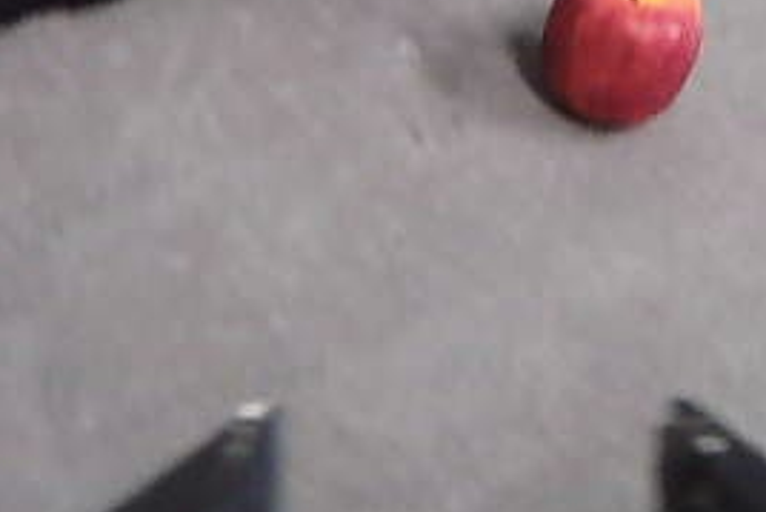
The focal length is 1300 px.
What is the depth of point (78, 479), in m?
0.398
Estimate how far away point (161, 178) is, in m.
0.492
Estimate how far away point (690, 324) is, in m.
0.533
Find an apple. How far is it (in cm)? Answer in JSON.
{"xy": [627, 24], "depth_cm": 56.6}
